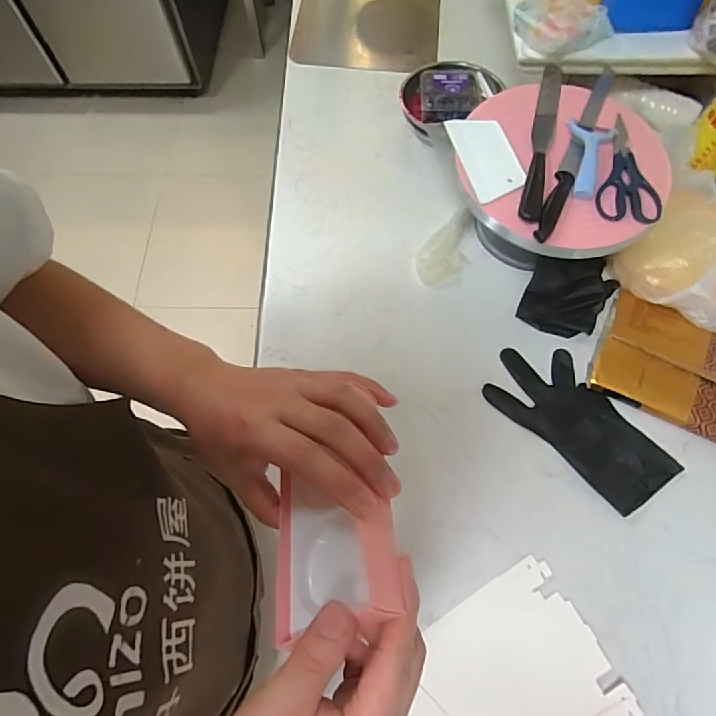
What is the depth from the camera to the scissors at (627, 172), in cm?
66.1
